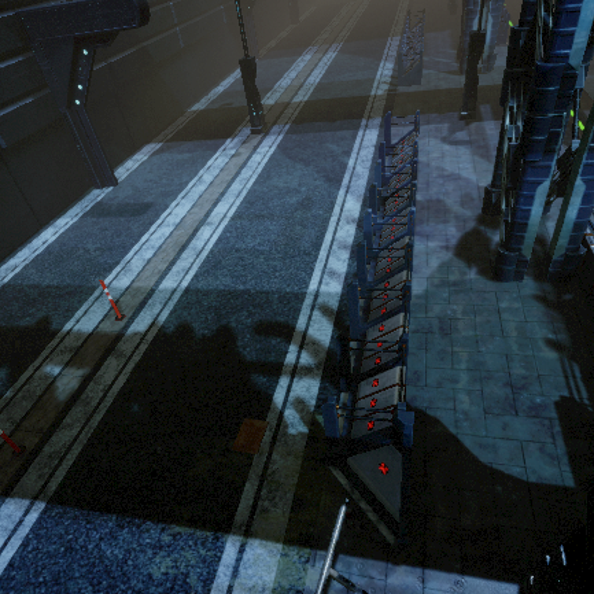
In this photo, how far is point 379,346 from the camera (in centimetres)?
692

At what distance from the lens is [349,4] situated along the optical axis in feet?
141

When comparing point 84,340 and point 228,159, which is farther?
point 228,159

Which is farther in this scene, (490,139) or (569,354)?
(490,139)

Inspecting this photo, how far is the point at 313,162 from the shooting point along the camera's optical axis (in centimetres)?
1463

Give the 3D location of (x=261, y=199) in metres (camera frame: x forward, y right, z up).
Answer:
(12.98, -1.03, 2.74)

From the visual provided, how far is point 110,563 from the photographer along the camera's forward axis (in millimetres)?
5222

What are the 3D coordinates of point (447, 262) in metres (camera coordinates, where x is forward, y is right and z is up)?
(9.34, 3.17, 0.68)

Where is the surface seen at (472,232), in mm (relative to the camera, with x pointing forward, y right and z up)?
(10130, 3973, 1409)

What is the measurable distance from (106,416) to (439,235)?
25.9 ft

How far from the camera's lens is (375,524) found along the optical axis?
516cm

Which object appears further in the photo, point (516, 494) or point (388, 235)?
point (388, 235)

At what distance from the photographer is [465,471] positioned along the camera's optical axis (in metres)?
5.61

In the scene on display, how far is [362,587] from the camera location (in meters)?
4.66

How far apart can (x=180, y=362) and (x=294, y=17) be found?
38296 millimetres

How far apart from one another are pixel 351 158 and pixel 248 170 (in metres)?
3.35

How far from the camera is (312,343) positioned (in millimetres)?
7926

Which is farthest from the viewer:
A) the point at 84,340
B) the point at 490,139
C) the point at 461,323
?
the point at 490,139

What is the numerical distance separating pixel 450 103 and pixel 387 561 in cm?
1686

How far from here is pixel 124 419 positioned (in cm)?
708

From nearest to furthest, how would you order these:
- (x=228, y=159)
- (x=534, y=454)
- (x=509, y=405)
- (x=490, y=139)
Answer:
(x=534, y=454), (x=509, y=405), (x=490, y=139), (x=228, y=159)

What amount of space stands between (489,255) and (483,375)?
3.42m

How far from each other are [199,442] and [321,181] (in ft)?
29.9
